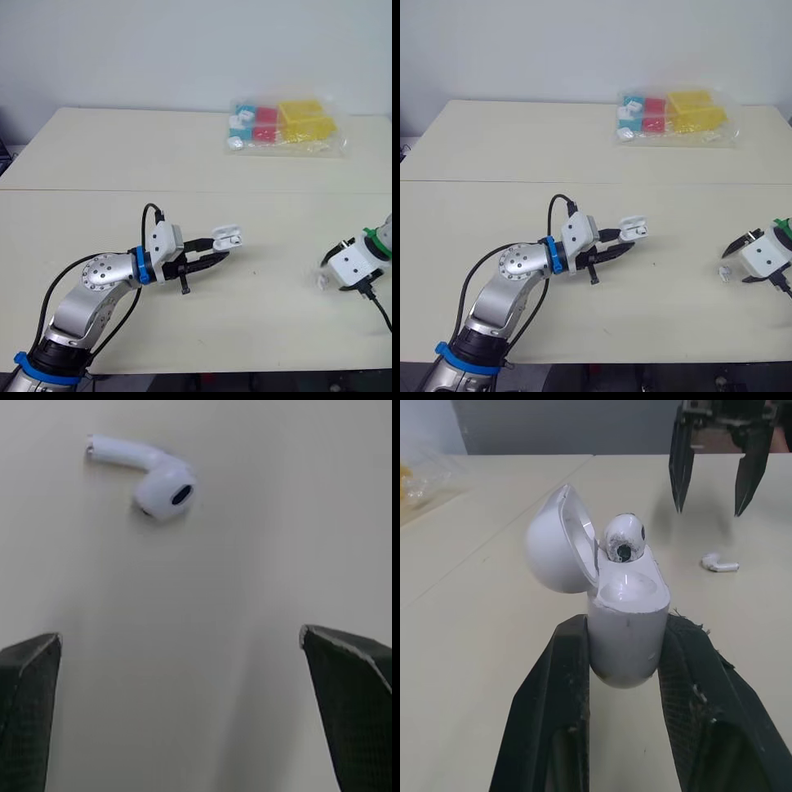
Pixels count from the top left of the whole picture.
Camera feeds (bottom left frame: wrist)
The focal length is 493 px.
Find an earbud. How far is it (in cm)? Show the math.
Position in the image: (151, 474)
Edge pixels: (113, 438), (186, 509)
Span in the image = √((186 − 113)² + (509 − 438)²) = 102 px
Real span ≈ 2.6 cm
Depth = focal length × real span / span in the image = 493 × 2.6 / 102 = 12.6 cm
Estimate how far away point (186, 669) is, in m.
0.129
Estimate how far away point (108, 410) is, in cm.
12.7
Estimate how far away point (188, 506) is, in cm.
13.0
